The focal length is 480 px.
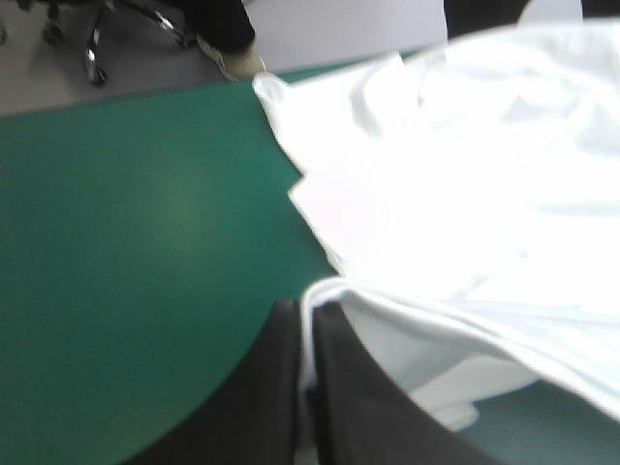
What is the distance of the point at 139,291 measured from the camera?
1.137ft

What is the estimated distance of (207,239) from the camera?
13.87 inches

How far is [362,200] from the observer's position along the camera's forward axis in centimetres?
32.8

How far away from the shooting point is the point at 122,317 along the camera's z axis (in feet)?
1.12

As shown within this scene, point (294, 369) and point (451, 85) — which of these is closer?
point (294, 369)

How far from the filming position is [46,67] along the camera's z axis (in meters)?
1.61

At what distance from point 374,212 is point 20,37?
182.5 centimetres

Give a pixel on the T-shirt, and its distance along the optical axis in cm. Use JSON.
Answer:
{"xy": [455, 194], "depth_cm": 32.1}

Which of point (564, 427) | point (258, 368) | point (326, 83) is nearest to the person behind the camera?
point (258, 368)

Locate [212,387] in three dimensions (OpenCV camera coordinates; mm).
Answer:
(-60, 116, 310)

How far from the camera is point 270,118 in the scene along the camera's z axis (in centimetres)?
36.6

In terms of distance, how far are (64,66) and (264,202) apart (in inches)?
60.16

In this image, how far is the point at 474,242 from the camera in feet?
1.00

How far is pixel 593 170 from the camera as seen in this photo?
310 mm

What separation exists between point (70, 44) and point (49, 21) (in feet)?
0.40

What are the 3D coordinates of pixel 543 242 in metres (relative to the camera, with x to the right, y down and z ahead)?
(0.146, 0.021, 0.297)

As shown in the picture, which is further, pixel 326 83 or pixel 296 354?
pixel 326 83

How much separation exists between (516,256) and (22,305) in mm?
350
